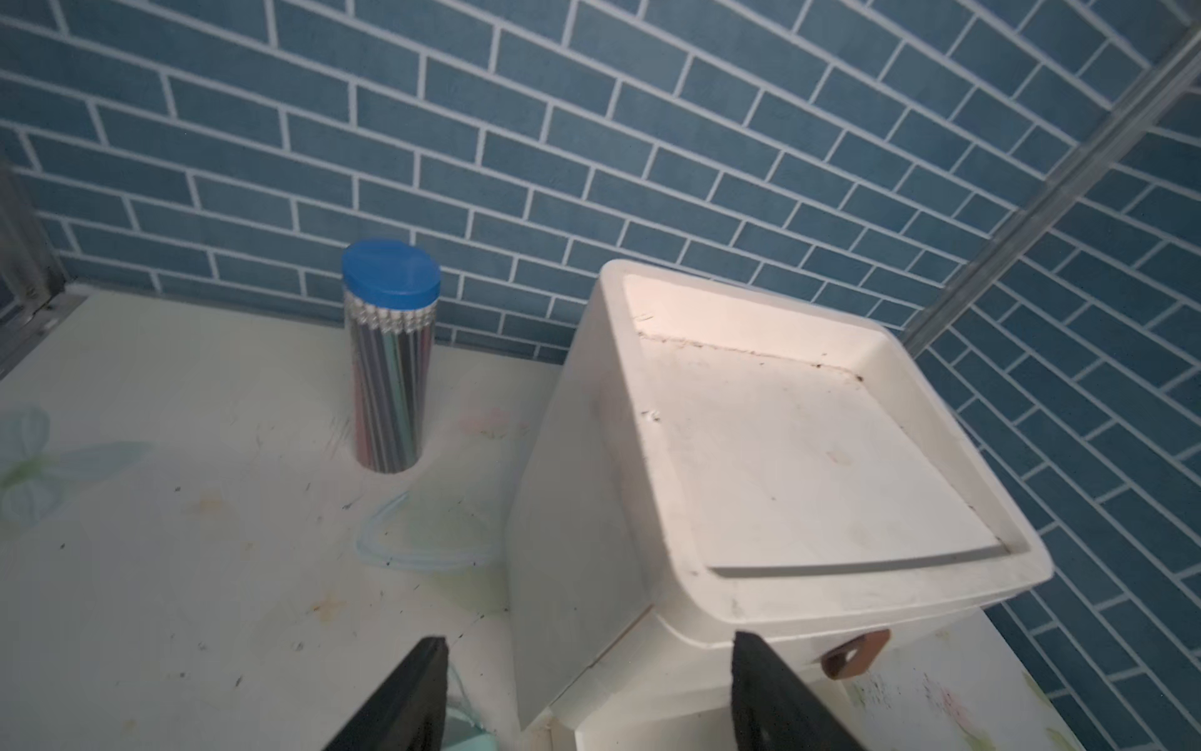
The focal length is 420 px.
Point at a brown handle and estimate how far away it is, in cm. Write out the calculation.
Pixel: (848, 661)
Endpoints: (824, 672), (887, 641)
Apparent size = sqrt((887 - 824)^2 + (672 - 641)^2) = 70 px
Physical size ≈ 3.7 cm
Depth = focal length * physical size / apparent size = 420 * 3.7 / 70 = 22.2 cm
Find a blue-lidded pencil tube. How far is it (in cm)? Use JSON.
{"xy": [390, 275], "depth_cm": 30.5}
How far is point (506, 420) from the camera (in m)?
0.521
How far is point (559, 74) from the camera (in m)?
0.416
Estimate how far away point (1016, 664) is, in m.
0.546
